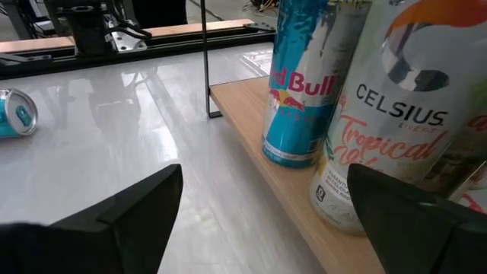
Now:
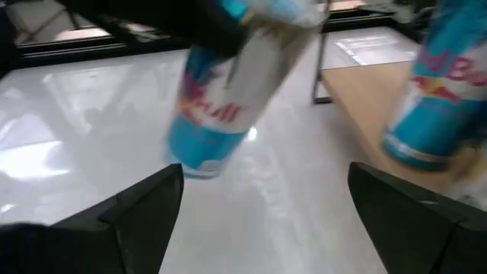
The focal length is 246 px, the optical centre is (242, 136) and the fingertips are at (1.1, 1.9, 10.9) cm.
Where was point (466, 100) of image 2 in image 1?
[307, 107]
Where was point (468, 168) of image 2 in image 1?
[318, 164]
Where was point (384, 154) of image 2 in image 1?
[264, 159]
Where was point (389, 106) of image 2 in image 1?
[264, 116]
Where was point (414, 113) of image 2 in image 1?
[276, 121]
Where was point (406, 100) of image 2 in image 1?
[271, 109]
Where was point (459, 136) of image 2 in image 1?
[313, 136]
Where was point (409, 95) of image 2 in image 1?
[272, 105]
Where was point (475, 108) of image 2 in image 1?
[316, 112]
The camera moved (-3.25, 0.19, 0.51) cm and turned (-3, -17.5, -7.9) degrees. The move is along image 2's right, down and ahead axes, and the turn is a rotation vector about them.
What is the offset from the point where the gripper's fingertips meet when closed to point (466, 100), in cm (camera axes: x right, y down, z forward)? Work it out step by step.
In image 1: (307, 107)
Lens distortion: small
Corrected for the turn = (307, 107) rotated by (3, 17.5, 7.9) degrees = (403, 105)
Disparity in x = 403 − 466 = -63 px
Pixels from centre = 403 − 242 = 161 px
Depth = (focal length × move right − pixels from centre × move ahead) / disparity = (246 × (-3.25) − 161 × 0.51) / (-63) = (-799.5 − 82.11) / (-63) = -881.61 / (-63) = 14.0 cm
Right of the camera ≈ 12.9 cm
Down from the camera ≈ -2.0 cm
Offset = (right, down, depth) − fingertips = (12.9, -2.0, 14.0) − (1.1, 1.9, 10.9) = (11.8, -3.9, 3.1) cm
If I closed now, would that point be between the fingertips? no
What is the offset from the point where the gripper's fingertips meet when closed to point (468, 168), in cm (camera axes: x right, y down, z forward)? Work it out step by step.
In image 1: (318, 164)
Lens distortion: small
Corrected for the turn = (318, 164) rotated by (3, 17.5, 7.9) degrees = (406, 172)
Disparity in x = 406 − 468 = -62 px
Pixels from centre = 406 − 242 = 164 px
Depth = (focal length × move right − pixels from centre × move ahead) / disparity = (246 × (-3.25) − 164 × 0.51) / (-62) = (-799.5 − 83.64) / (-62) = -883.14 / (-62) = 14.2 cm
Right of the camera ≈ 13.2 cm
Down from the camera ≈ 1.9 cm
Offset = (right, down, depth) − fingertips = (13.2, 1.9, 14.2) − (1.1, 1.9, 10.9) = (12.1, 0.0, 3.3) cm
If I closed now, would that point be between the fingertips? no
